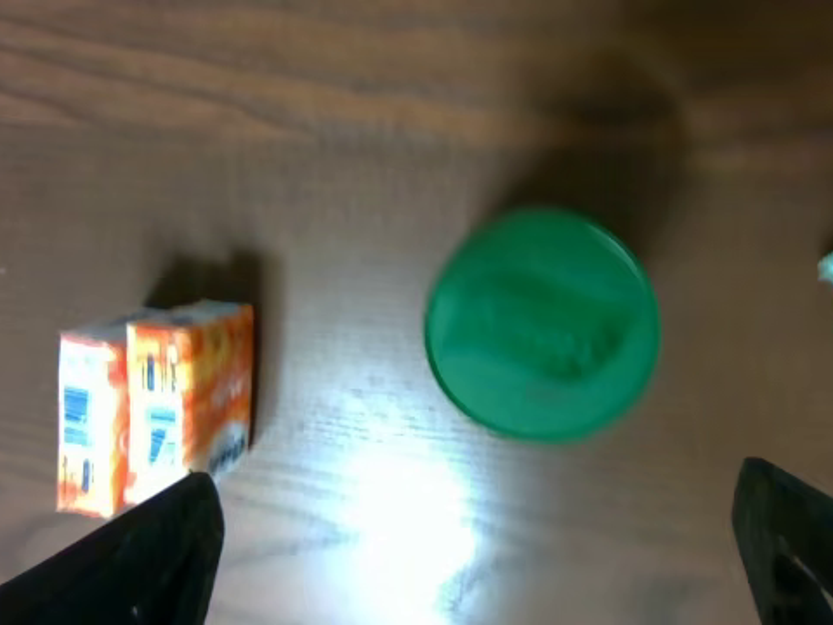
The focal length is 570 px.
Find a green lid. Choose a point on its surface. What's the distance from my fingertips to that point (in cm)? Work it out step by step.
Where the fingertips would meet: at (464, 516), depth ≈ 9.5 cm
Green lid: at (542, 323), depth ≈ 15.5 cm
Forward = object depth − fingertip depth = 15.5 − 9.5 = 6.0 cm
Right of the fingertips ≈ 2.1 cm
Down from the fingertips ≈ -3.1 cm
Distance = √(forward² + right² + down²) = √(6.0² + 2.1² + (-3.1)²) = 7.1 cm
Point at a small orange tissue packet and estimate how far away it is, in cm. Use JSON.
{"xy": [190, 346], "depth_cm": 20.6}
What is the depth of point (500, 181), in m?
0.23
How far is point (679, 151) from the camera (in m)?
0.22
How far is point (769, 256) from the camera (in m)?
0.22
